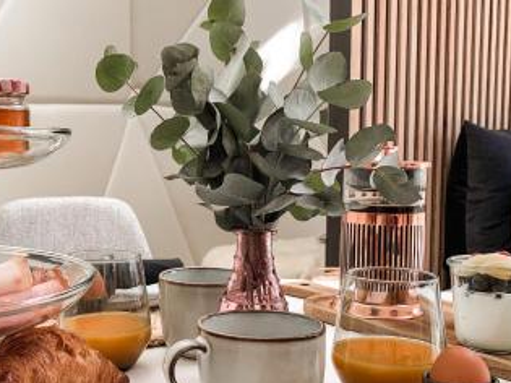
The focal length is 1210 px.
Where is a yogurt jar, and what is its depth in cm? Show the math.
Position in the image: (492, 301)
Opposite edges: (485, 253), (498, 352)
Span in pixels = √((498 - 485)² + (352 - 253)²) = 100 px
Actual span ≈ 9.4 cm
Depth = focal length × actual span / span in pixels = 1210 × 9.4 / 100 = 113.7 cm
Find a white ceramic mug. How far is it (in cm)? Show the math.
Position in the image: (255, 372)
Opposite edges: (164, 361), (322, 380)
Span in pixels = √((322 - 164)² + (380 - 361)²) = 159 px
Actual span ≈ 11.8 cm
Depth = focal length × actual span / span in pixels = 1210 × 11.8 / 159 = 89.8 cm
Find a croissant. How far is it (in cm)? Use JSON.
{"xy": [46, 375], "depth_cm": 83.2}
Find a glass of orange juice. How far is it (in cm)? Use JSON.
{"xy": [386, 335], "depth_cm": 97.6}
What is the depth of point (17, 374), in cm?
81.0
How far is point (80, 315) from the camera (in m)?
1.088
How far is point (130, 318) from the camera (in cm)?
108.5
